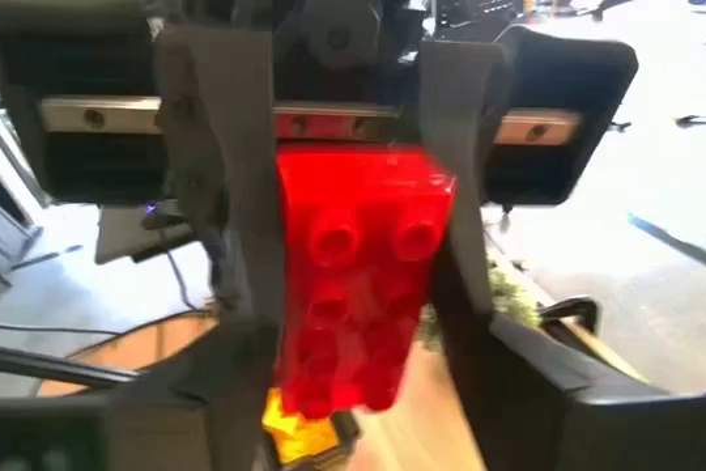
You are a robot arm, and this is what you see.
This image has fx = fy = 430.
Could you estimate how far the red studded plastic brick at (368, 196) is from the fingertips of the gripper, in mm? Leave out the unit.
40

